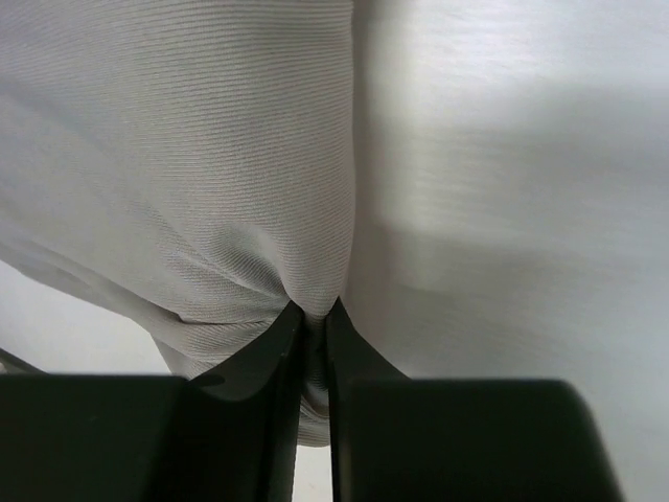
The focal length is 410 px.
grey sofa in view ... False
pixel of the grey fabric ... column 240, row 188
the spot at column 167, row 87 or the spot at column 441, row 315 farther away ... spot at column 441, row 315
depth reading for the spot at column 270, row 130 (mm) ... 123
